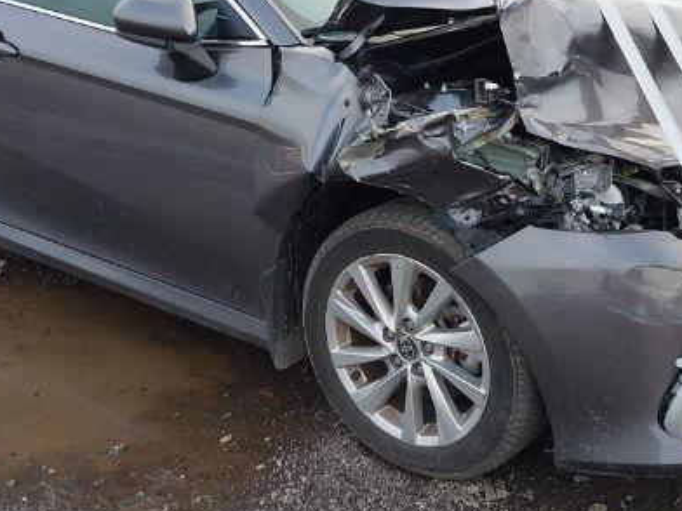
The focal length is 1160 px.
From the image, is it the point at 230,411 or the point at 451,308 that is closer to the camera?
the point at 451,308

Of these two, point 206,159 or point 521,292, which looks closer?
point 521,292

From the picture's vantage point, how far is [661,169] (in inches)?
109

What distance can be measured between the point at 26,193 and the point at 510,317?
6.02 feet

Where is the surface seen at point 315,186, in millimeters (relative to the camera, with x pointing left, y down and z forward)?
(67, -183, 3085)

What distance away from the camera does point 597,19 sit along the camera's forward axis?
2.99 meters

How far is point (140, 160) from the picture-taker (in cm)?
344

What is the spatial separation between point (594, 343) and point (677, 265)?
26cm

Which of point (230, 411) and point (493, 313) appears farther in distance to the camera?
point (230, 411)

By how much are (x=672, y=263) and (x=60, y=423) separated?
6.23 ft

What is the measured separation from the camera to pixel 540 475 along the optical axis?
125 inches

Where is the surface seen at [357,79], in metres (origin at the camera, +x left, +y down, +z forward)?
(-0.04, -0.47, 3.09)

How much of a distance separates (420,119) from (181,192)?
800 millimetres

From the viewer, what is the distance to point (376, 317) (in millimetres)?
3102

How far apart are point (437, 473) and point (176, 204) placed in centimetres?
107

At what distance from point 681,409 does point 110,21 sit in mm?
2016

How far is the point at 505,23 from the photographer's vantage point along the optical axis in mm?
3048

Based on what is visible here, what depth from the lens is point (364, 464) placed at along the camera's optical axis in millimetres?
3250

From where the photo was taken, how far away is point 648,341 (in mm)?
2613

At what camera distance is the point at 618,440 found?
271 centimetres

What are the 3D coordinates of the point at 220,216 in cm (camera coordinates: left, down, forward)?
(34, -11, 330)
